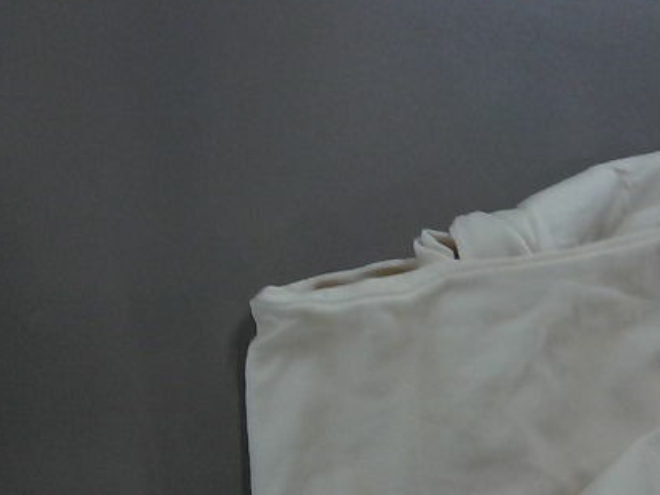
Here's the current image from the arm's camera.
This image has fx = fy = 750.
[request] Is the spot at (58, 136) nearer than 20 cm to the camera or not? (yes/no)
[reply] No.
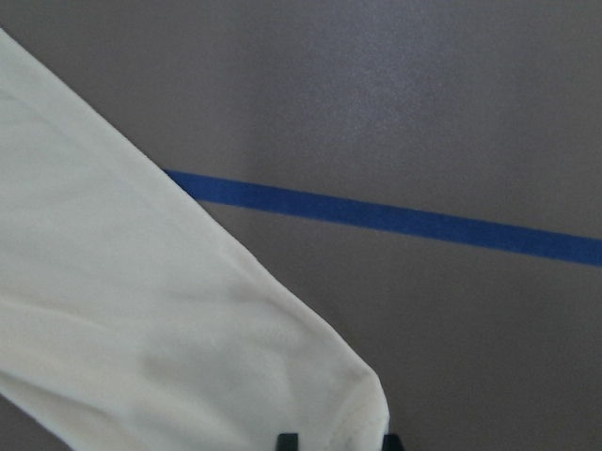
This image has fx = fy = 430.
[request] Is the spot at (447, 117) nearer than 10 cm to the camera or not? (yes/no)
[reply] No.
